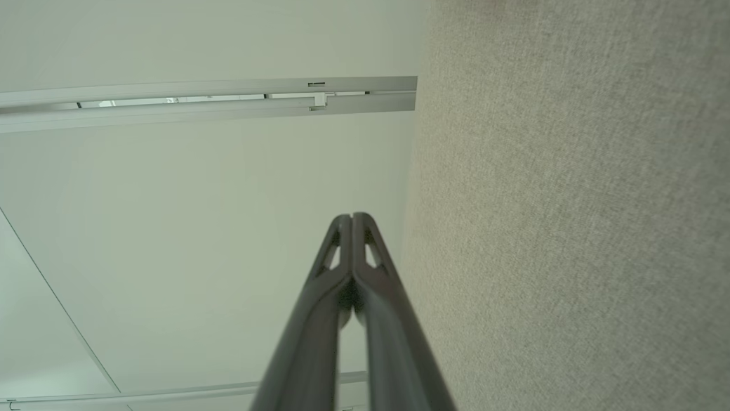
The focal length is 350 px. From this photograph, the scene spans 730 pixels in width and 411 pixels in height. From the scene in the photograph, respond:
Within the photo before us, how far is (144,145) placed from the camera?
625 mm

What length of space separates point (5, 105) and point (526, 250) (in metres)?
0.82

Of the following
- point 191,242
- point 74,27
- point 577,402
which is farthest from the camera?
point 191,242

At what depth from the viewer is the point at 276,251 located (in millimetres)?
818

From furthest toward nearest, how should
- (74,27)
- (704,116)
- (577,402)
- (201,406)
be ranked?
(201,406), (74,27), (577,402), (704,116)

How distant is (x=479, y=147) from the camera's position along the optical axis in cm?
26.6

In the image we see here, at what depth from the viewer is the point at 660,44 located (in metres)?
0.13

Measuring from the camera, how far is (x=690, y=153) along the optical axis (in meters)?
0.13

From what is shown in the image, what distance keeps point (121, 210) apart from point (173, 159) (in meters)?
0.18

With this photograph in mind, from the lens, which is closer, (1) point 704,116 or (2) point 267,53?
(1) point 704,116

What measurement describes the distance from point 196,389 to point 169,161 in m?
0.81

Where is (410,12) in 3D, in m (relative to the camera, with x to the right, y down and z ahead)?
(0.079, -0.331, 0.589)

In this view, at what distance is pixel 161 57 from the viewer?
549 millimetres

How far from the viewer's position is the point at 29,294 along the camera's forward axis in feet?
2.51

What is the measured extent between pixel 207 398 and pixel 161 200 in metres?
0.75

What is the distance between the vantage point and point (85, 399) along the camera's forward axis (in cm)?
100.4

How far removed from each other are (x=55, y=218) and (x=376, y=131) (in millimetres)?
704

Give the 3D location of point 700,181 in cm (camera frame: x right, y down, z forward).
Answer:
(11.6, -0.8, 12.3)

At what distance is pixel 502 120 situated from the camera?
9.22 inches

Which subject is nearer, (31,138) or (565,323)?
(565,323)

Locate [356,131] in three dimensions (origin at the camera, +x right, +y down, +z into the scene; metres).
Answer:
(-0.019, -0.148, 0.692)

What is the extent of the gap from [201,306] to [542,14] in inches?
37.03

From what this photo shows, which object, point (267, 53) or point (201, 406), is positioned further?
point (201, 406)
